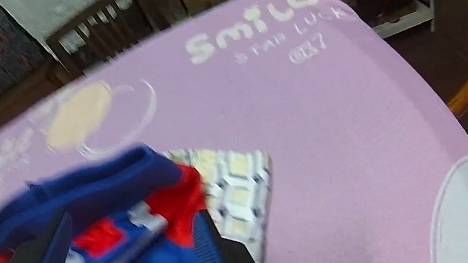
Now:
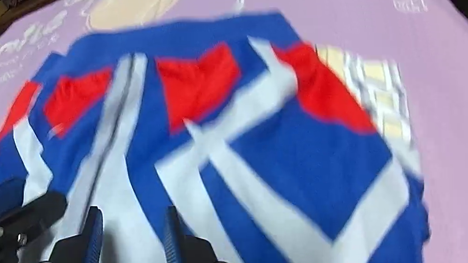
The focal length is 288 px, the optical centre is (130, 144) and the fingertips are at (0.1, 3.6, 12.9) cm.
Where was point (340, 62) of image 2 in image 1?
[211, 163]
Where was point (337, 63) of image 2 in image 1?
[208, 165]
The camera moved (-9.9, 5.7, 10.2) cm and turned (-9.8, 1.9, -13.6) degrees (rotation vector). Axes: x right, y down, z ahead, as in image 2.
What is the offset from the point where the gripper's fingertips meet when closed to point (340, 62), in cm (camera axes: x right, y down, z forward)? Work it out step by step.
In image 1: (211, 163)
Lens distortion: too large to triangulate
Depth: about 18.5 cm
Right of the camera: about 17.4 cm
Down from the camera: about -6.8 cm
From the fingertips = (right, down, depth) - fingertips = (17.4, -6.8, 18.5) - (0.1, 3.6, 12.9) = (17.3, -10.4, 5.6) cm
Is that point where the fingertips would close? no
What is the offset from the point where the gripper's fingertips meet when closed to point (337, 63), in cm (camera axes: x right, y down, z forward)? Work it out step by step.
In image 1: (208, 165)
Lens distortion: too large to triangulate
Depth: about 18.7 cm
Right of the camera: about 17.2 cm
Down from the camera: about -6.7 cm
From the fingertips = (right, down, depth) - fingertips = (17.2, -6.7, 18.7) - (0.1, 3.6, 12.9) = (17.1, -10.3, 5.8) cm
Is that point where the fingertips would close? no
